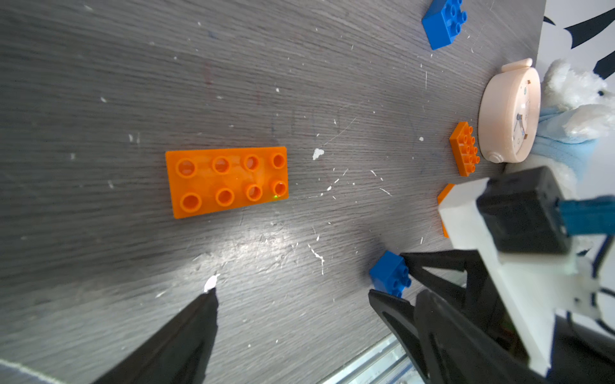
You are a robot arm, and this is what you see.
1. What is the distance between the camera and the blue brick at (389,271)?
The blue brick at (389,271) sits about 203 millimeters away.
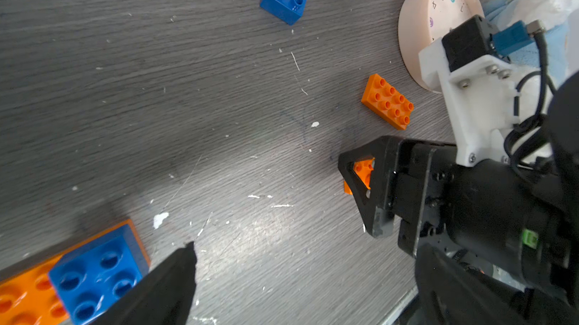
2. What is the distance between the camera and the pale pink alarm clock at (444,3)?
The pale pink alarm clock at (444,3) sits about 274 millimeters away.
